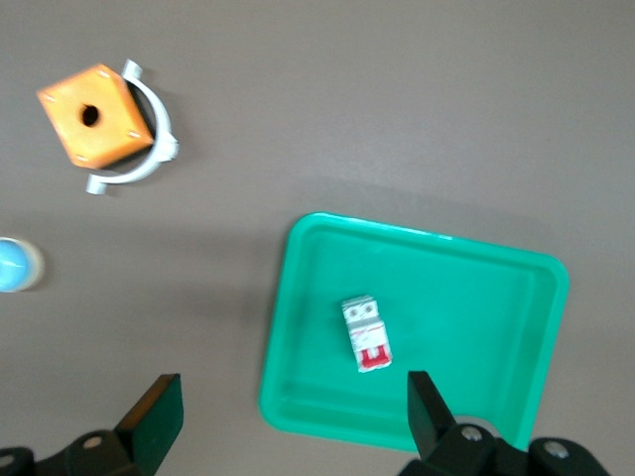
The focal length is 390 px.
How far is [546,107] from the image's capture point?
1.469ft

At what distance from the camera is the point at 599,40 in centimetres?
44.2

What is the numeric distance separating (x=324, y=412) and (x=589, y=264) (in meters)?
0.37

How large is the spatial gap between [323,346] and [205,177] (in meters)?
0.25

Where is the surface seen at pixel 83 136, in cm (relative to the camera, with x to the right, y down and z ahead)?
(-23.2, -10.2, 37.4)

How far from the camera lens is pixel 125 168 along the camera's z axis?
1.431 ft

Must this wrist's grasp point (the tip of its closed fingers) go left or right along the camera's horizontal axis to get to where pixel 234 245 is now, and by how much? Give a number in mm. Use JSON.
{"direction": "left", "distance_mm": 89}

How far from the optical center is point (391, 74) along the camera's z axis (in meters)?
0.44

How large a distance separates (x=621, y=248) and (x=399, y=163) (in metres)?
0.30

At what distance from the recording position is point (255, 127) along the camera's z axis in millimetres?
439

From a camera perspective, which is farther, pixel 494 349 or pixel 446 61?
pixel 494 349

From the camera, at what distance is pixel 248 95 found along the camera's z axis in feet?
1.43

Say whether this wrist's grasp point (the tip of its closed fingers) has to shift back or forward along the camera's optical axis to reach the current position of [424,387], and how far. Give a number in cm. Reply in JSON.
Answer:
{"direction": "back", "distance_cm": 3.1}

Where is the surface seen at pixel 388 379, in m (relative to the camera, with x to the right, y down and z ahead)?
(0.085, 0.173, 0.475)

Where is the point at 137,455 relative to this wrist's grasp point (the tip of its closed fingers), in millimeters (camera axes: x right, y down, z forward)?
(-44, 5, -50)

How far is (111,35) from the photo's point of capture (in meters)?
0.42

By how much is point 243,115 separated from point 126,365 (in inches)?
13.02

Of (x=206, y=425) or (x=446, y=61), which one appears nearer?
(x=446, y=61)

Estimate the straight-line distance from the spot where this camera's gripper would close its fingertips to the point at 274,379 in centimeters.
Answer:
30.4

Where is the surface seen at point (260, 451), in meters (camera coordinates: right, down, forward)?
(-0.075, 0.268, 0.481)

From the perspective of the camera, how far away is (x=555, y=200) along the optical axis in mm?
460

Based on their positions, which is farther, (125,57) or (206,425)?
(206,425)

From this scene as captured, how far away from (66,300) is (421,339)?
0.43 metres

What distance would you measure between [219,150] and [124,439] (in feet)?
1.22

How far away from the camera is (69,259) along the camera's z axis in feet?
1.47
